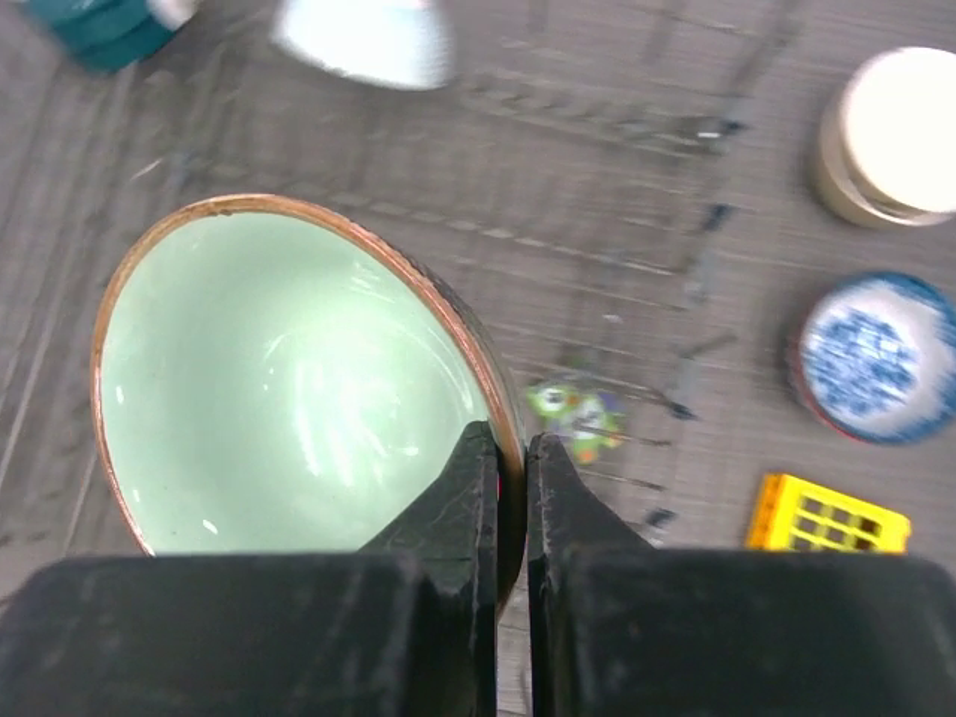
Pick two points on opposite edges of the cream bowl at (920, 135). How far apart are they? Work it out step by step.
Actual span ≈ 12.4 cm
Edge pixels: (914, 47), (914, 226)
Span in pixels = 226 - 47 = 179 px
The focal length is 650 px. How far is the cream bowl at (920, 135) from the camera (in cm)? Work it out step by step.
Distance from the camera = focal length × actual span / span in pixels = 650 × 12.4 / 179 = 45.0 cm
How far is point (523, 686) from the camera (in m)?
0.449
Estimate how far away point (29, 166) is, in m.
0.475
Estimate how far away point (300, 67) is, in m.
0.503
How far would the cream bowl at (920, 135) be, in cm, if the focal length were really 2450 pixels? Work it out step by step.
Distance from the camera = focal length × actual span / span in pixels = 2450 × 12.4 / 179 = 169.7 cm
